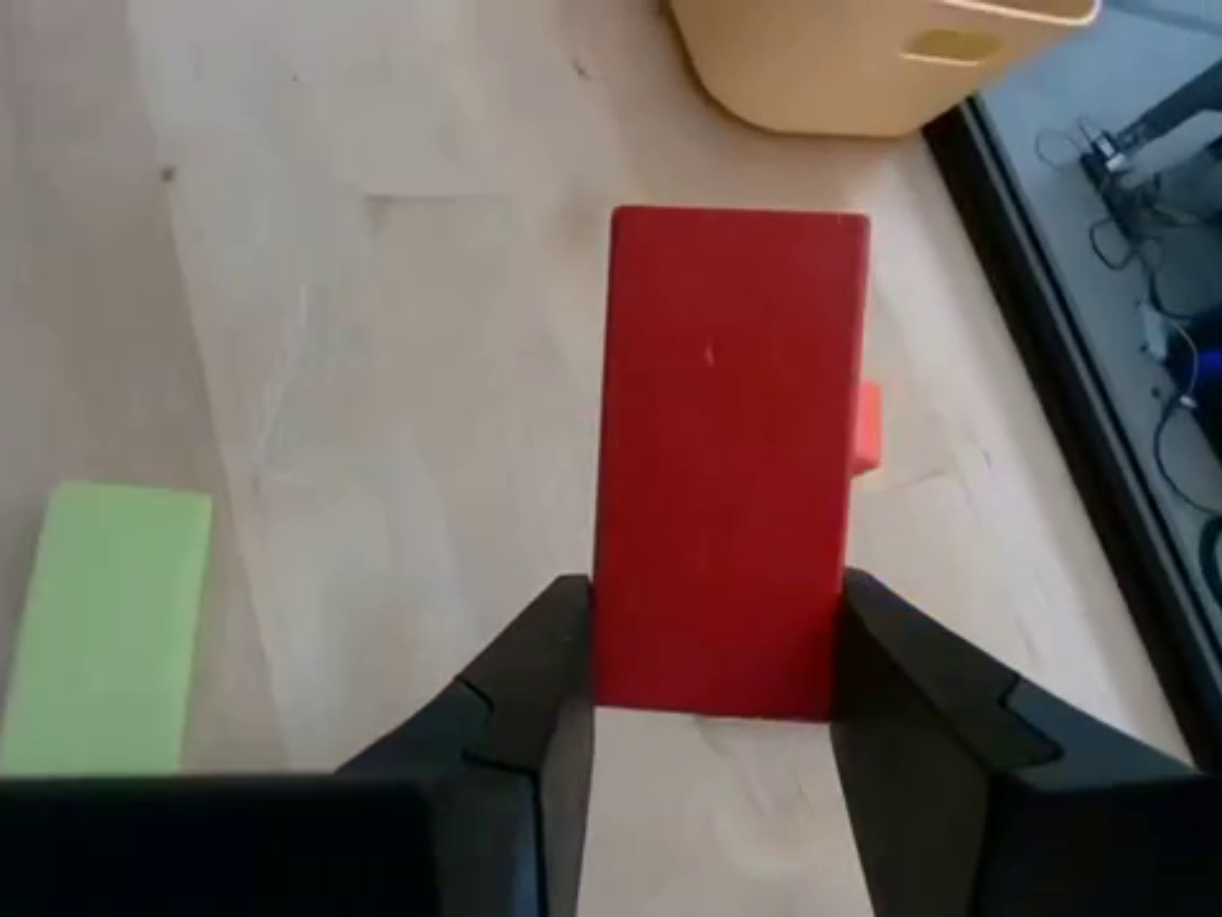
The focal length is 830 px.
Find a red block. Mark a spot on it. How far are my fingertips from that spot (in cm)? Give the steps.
Where the fingertips would meet: at (701, 602), depth ≈ 10.9 cm
Red block: at (734, 281), depth ≈ 9.7 cm
Forward = object depth − fingertip depth = 9.7 − 10.9 = -1.2 cm
Right of the fingertips ≈ 0.3 cm
Down from the fingertips ≈ -4.0 cm
Straight-line distance = √(forward² + right² + down²) = √((-1.2)² + 0.3² + (-4.0)²) = 4.2 cm
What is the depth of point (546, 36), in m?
0.28
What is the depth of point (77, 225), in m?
0.19
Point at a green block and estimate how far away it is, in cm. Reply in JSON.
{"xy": [95, 714], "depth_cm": 14.8}
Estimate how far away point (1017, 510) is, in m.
0.30
